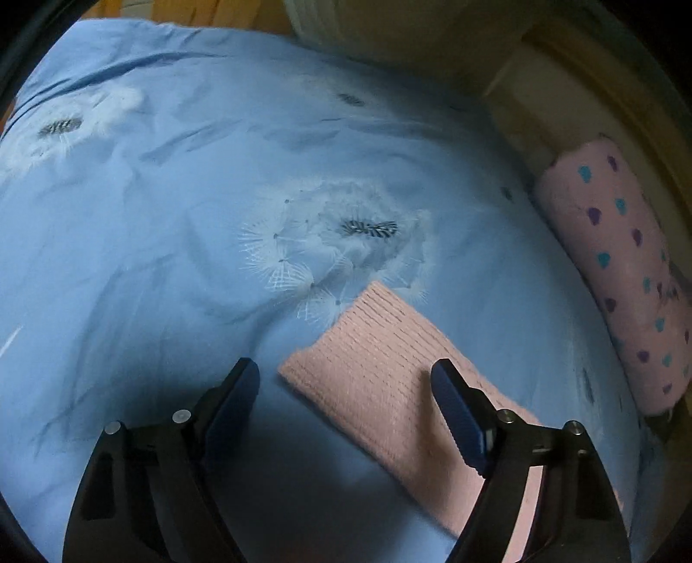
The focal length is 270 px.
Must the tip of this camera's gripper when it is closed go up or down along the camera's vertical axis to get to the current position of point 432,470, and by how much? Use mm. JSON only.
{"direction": "down", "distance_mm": 46}

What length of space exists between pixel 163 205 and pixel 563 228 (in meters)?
0.743

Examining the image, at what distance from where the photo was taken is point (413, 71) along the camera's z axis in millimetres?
596

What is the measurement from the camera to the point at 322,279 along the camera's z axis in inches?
4.80

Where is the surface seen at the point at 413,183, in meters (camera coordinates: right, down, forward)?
(0.062, -0.096, 0.222)

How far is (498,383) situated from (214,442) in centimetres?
15.4

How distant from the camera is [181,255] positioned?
0.315 ft

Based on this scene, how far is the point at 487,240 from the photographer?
234mm

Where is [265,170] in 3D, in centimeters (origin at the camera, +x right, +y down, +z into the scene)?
(-4.9, -7.2, 14.5)

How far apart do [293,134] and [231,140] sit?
0.183 ft

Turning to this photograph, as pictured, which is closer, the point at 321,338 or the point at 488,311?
the point at 321,338

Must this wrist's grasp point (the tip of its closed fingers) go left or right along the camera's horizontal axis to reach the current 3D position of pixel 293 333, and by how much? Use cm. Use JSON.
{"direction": "left", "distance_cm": 2.0}

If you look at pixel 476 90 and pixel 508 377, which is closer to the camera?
pixel 508 377

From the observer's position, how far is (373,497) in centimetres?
8.2

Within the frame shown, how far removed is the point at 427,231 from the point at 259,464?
17.7cm

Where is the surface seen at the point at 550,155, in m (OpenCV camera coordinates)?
(0.874, -0.570, 0.765)

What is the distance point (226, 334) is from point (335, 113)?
0.881ft

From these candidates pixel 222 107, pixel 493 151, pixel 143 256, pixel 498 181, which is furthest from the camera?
pixel 493 151

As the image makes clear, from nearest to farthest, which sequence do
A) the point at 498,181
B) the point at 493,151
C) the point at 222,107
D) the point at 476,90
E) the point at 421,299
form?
the point at 421,299 → the point at 222,107 → the point at 498,181 → the point at 493,151 → the point at 476,90

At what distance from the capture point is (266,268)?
112 mm

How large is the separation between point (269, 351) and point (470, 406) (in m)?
0.074

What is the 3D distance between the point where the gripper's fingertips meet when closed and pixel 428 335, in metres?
0.045

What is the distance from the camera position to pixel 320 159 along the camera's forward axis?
0.177 meters

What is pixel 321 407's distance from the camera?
0.093 m

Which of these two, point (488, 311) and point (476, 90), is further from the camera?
point (476, 90)

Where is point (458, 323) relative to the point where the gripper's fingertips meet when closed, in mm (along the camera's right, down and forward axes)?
(68, -14, 17)

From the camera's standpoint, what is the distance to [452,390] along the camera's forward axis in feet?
0.286
